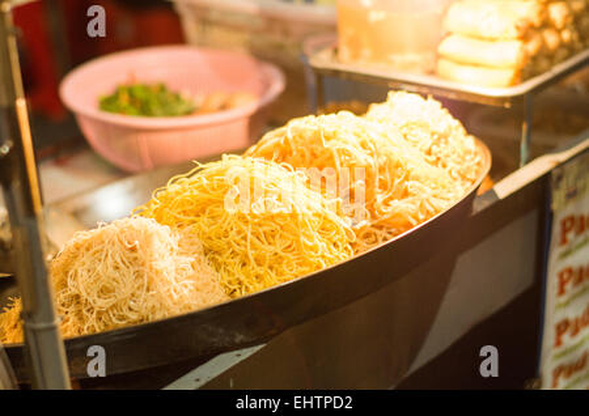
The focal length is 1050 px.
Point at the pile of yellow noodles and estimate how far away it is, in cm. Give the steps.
Location: (380, 164)
Opposite edges: (275, 130), (443, 208)
Span in pixels = √((443 − 275)² + (208 − 130)²) = 185 px
True span ≈ 21.1 cm
Distance from the camera = focal length × true span ÷ span in pixels = 1050 × 21.1 ÷ 185 = 119.8 cm
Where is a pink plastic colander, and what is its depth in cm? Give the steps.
Location: (170, 130)
Opposite edges: (73, 111), (283, 88)
Span in pixels = √((283 − 73)² + (111 − 88)²) = 211 px
True span ≈ 37.9 cm
Distance from the camera = focal length × true span ÷ span in pixels = 1050 × 37.9 ÷ 211 = 188.6 cm
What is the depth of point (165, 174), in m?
1.328
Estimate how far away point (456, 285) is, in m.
1.362
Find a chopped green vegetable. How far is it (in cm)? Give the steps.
Location: (147, 101)
Opposite edges: (100, 100), (194, 104)
Span in pixels = √((194 − 100)² + (104 − 100)²) = 94 px
True span ≈ 17.5 cm
Distance from the camera = focal length × true span ÷ span in pixels = 1050 × 17.5 ÷ 94 = 195.5 cm
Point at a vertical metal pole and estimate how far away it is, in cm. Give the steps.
Location: (526, 130)
Opposite edges: (521, 166), (529, 93)
Span in pixels = √((529 − 521)² + (166 − 93)²) = 73 px
True span ≈ 9.7 cm
Distance from the camera = focal length × true span ÷ span in pixels = 1050 × 9.7 ÷ 73 = 139.5 cm
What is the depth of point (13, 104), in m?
0.882
